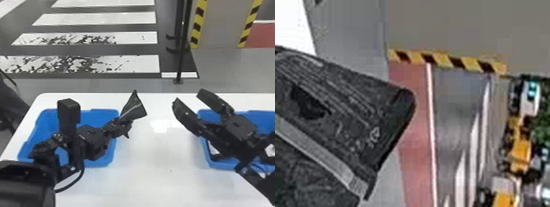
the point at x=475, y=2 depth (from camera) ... 2.40 m.
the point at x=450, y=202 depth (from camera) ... 5.80 m.
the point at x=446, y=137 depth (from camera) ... 4.94 m.
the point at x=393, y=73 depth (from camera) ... 3.08 m.
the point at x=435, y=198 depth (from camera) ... 4.85 m.
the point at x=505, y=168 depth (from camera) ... 8.72 m.
